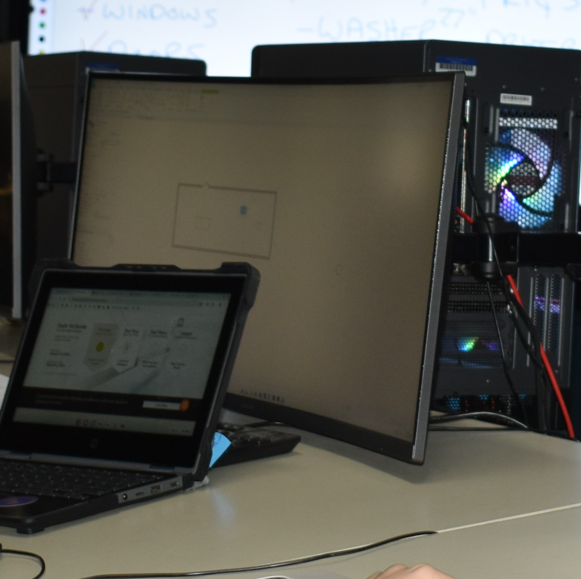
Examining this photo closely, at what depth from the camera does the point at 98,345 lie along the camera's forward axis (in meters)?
1.65

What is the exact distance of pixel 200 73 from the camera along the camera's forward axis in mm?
2455

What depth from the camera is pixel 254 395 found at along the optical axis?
180 cm

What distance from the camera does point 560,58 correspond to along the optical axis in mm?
2048

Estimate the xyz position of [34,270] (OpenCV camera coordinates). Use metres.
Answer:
(-0.31, -0.02, 1.72)

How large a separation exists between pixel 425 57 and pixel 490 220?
0.27 m

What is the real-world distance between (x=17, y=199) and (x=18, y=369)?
0.60 metres

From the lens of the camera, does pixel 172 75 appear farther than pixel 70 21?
No

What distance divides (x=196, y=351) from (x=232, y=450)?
0.51 feet

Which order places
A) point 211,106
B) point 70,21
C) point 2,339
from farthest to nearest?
1. point 70,21
2. point 2,339
3. point 211,106

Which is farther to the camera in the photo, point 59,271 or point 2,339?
point 2,339

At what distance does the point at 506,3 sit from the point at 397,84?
228 centimetres

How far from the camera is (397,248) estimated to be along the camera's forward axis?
61.7 inches

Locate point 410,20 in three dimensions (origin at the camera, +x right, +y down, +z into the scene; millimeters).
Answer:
(314, -709, 3828)

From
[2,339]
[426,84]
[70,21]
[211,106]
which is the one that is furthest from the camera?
[70,21]

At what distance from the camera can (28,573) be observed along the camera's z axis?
1.27m

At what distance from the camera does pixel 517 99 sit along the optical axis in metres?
2.01

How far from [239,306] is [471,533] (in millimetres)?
362

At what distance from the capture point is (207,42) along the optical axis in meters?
3.90

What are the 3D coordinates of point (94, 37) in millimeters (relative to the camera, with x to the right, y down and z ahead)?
(-527, -679, 3846)

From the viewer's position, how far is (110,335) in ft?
5.41

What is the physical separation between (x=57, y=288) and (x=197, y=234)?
22 centimetres

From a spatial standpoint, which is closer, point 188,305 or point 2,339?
point 188,305
